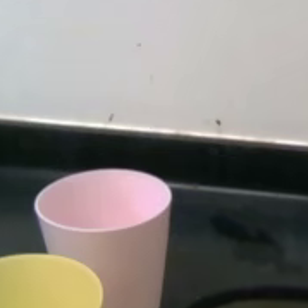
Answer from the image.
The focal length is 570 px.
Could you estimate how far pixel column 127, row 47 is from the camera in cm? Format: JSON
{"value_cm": 51.3}

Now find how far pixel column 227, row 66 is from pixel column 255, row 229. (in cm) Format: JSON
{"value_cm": 14.4}

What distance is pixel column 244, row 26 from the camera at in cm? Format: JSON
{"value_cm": 47.7}

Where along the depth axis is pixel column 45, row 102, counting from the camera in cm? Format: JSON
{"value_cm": 55.6}

